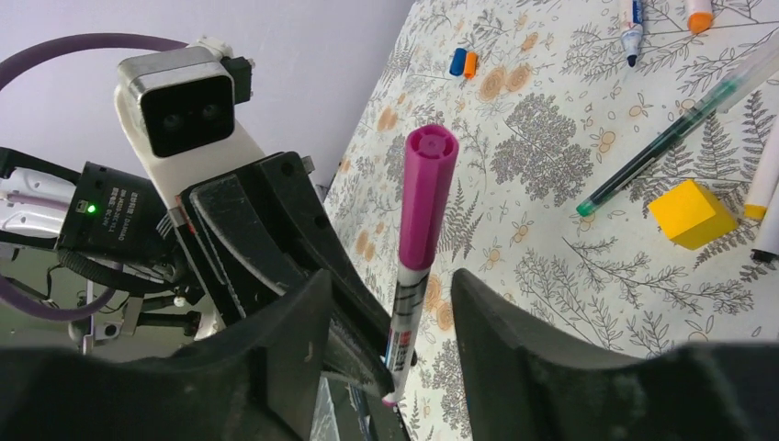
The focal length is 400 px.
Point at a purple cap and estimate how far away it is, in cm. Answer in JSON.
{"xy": [431, 141], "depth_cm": 9.4}
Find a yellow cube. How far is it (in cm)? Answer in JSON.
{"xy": [694, 218], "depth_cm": 20.4}
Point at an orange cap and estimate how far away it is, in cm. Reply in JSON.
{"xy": [468, 71], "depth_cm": 47.4}
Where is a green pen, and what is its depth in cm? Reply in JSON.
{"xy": [755, 69], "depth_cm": 21.6}
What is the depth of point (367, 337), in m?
0.17
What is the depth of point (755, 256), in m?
0.19
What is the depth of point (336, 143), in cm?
91.3
